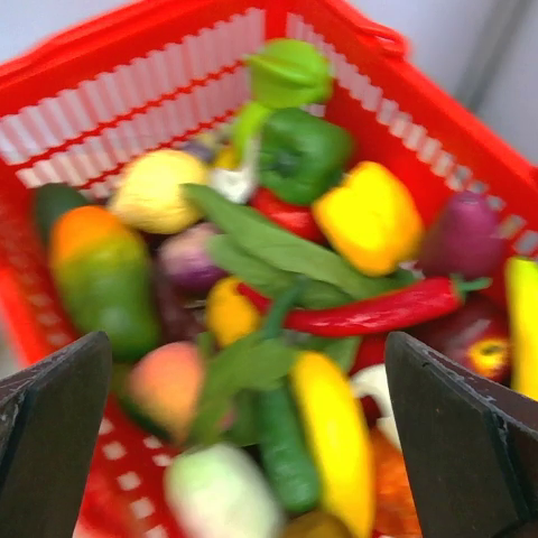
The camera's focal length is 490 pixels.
Input: Between the yellow pepper at 367,215 and the orange-green fruit at 100,262, which would max() with key set to pixel x return, the orange-green fruit at 100,262 or the yellow pepper at 367,215?
Output: the yellow pepper
Input: If a cover slid in from the right edge of the image, would the yellow pepper at 367,215 be hidden after or before the orange-green fruit at 100,262?
Output: before
